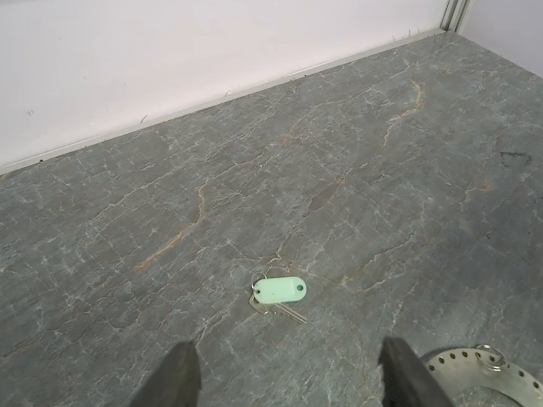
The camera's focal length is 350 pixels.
how far do I still have to push forward to be even with the pale green tag at (x=280, y=290)
No need to be exact.
=> 178 millimetres
lateral delta fingertips to the pale green tag at (x=280, y=290)
No need to be exact.
=> Left 1 millimetre
